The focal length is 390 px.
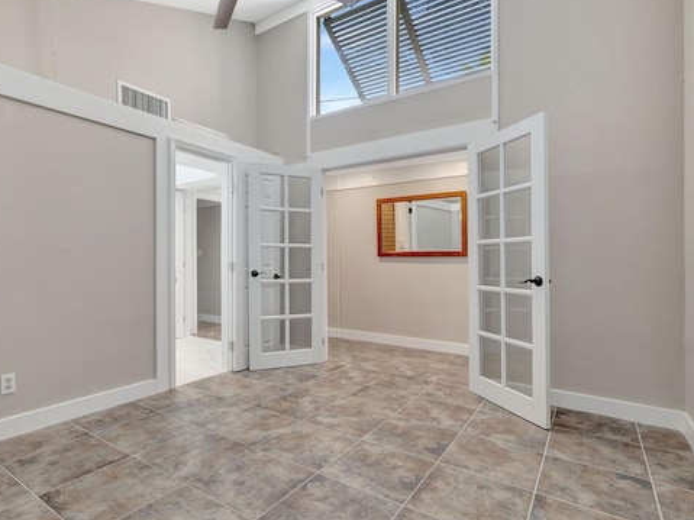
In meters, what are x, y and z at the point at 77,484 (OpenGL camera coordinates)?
(-1.26, -1.05, -1.71)

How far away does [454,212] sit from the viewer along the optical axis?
4.78 meters

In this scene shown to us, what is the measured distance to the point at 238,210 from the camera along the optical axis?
148 inches

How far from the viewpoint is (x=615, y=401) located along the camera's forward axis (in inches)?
111

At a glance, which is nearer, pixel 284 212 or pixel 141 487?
pixel 141 487

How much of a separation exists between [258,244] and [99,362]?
1.69 metres

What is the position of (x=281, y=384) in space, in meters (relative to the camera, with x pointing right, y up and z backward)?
(-0.57, -1.07, -3.30)

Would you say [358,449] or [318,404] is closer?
[358,449]

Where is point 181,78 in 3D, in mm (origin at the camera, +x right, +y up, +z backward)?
(-1661, 1799, -3882)

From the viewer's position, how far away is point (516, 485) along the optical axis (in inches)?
73.3

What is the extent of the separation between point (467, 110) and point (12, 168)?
3.32 m

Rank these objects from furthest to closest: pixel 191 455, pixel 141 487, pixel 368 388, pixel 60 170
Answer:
pixel 368 388 → pixel 60 170 → pixel 191 455 → pixel 141 487

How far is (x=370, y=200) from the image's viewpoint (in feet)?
17.5

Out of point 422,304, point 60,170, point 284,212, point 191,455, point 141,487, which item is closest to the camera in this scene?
point 141,487

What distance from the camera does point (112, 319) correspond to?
2727 mm

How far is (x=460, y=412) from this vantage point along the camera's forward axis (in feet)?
9.16

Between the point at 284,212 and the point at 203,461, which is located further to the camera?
the point at 284,212

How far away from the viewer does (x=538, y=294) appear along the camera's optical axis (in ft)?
8.55

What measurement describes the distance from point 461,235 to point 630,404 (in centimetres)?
239

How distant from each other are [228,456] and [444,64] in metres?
3.55

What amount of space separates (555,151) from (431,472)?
238 centimetres

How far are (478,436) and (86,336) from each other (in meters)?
2.65

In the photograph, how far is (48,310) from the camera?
7.78 ft
